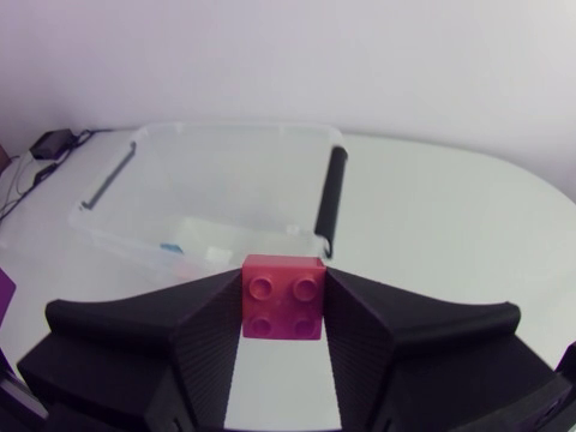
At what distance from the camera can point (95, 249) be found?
0.433 m

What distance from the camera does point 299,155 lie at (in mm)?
313

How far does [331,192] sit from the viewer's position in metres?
0.216

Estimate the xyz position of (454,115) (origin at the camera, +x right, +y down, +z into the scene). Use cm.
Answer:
(34.6, -20.3, 46.3)

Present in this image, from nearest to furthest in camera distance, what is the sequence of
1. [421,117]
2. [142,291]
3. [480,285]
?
[480,285], [142,291], [421,117]

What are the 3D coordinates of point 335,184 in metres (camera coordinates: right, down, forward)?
(0.039, -0.026, 0.222)

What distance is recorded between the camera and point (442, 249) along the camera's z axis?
0.366 m

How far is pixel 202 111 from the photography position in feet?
2.015

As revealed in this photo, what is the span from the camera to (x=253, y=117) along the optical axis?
598mm

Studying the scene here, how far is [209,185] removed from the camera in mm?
383

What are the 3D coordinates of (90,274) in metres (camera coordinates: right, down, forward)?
(-0.361, 0.112, 0.398)

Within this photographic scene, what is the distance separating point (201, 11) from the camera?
402 millimetres

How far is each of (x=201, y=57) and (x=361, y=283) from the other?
1.926 feet

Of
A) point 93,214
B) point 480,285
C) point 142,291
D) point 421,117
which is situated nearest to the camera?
point 93,214

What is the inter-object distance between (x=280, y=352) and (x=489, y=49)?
598mm

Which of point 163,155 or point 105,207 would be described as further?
point 163,155

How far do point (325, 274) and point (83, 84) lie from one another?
920 mm

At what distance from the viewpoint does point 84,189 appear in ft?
1.820

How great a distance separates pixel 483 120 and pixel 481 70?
11.9cm

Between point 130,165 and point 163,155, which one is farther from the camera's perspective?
point 163,155

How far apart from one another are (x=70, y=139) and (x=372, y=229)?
1004mm

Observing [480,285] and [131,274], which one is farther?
[131,274]

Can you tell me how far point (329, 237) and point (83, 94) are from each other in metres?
0.901
